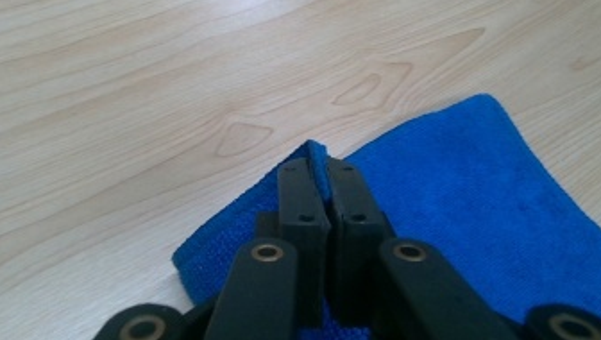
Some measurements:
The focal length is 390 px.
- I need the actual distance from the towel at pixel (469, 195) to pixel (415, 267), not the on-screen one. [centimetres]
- 14.2 cm
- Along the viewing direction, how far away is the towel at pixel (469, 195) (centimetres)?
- 19.6 cm
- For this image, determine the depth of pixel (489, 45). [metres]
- 0.257 m
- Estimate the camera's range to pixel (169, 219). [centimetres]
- 15.7 cm
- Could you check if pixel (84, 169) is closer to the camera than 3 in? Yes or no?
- No
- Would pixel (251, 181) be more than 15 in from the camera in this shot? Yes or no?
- No
